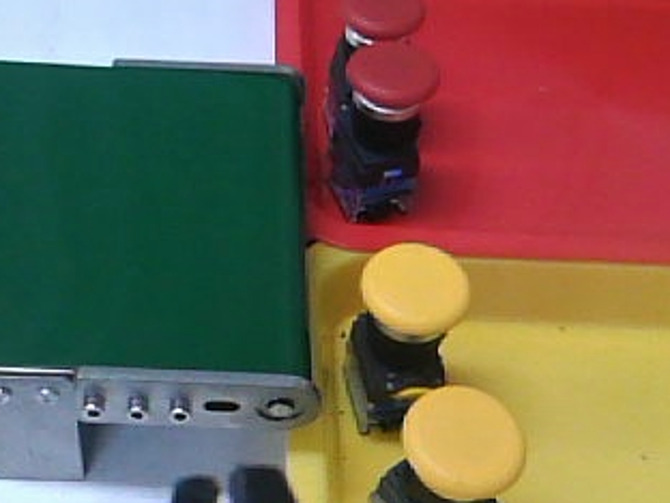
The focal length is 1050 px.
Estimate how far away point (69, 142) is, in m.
0.40
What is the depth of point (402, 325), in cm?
35.0
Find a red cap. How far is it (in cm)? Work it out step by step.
Pixel: (385, 11)
Endpoints: (342, 9), (424, 9)
Span in pixels = 424 - 342 = 82 px
Real span: about 3.4 cm
Distance = focal length * real span / span in pixels = 1050 * 3.4 / 82 = 43.5 cm
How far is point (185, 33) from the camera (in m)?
0.56
